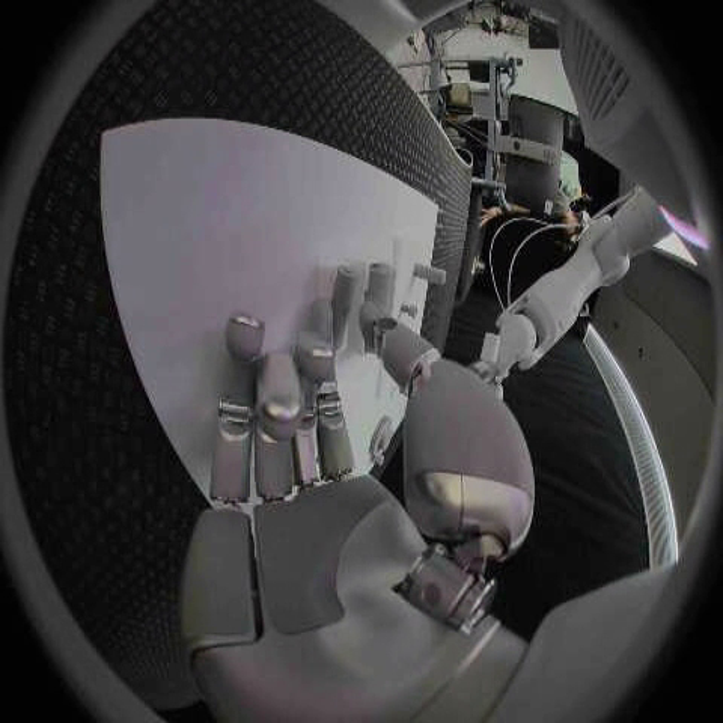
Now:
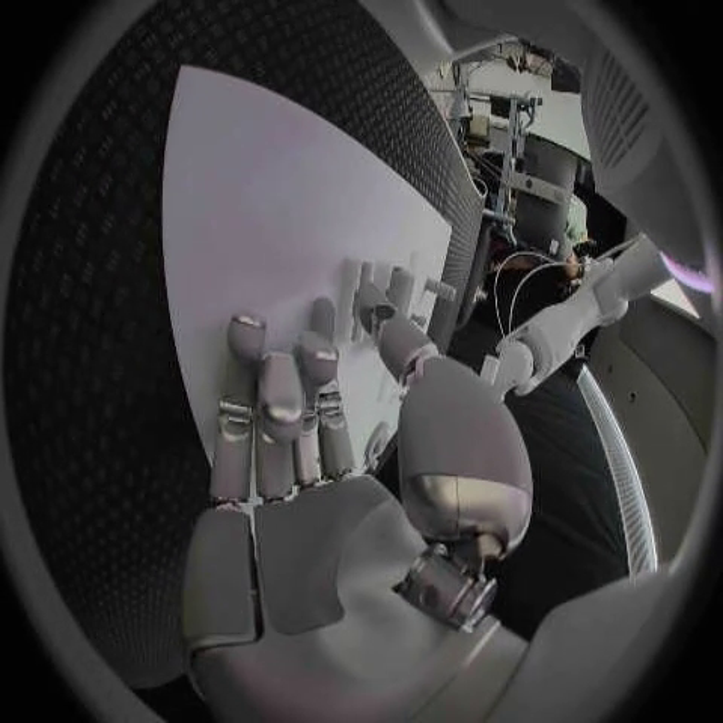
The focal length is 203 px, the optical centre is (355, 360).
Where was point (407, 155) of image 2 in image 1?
[382, 143]
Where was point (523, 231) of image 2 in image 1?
[515, 194]
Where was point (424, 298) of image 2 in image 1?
[413, 286]
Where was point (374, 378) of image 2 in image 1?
[371, 376]
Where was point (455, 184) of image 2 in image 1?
[438, 161]
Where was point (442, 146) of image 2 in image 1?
[419, 125]
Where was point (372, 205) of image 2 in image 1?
[347, 205]
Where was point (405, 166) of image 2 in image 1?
[381, 154]
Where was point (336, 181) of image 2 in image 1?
[303, 190]
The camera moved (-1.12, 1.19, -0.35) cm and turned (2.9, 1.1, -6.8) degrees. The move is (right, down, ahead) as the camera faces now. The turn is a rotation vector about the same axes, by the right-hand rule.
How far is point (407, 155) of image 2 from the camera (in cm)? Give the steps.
Same point in image 1: (382, 143)
Lens distortion: too large to triangulate
Estimated depth ≈ 15.1 cm
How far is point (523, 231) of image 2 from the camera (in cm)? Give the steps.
Same point in image 1: (515, 194)
Lens distortion: too large to triangulate
Estimated depth ≈ 83.0 cm
